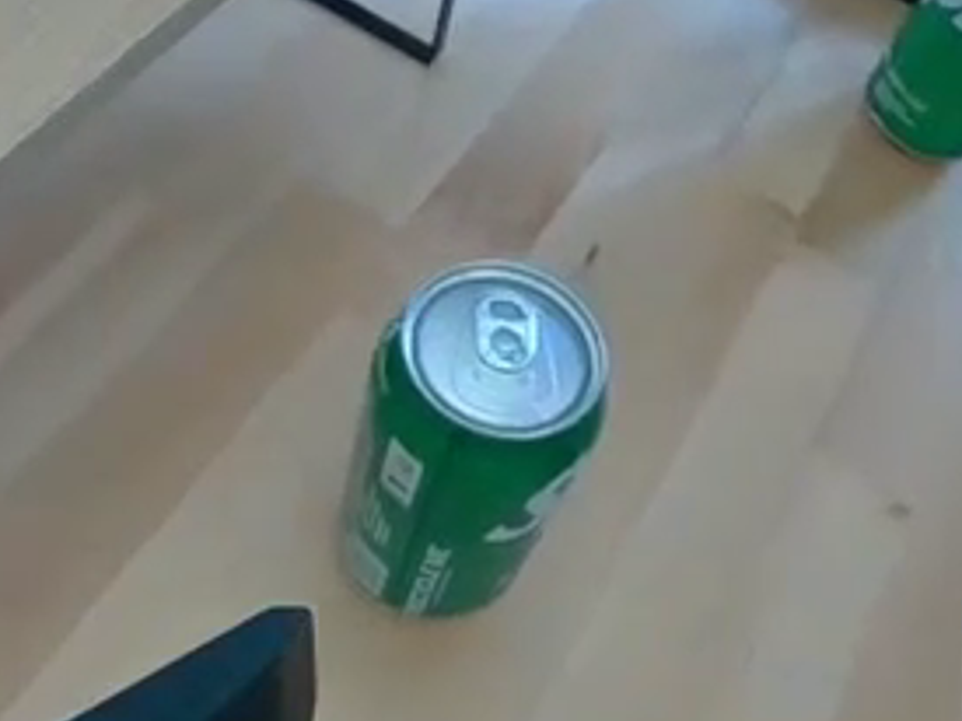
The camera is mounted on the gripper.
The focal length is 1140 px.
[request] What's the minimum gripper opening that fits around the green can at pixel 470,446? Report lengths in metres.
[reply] 0.058 m
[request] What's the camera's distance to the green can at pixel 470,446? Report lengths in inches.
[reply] 11.2 in
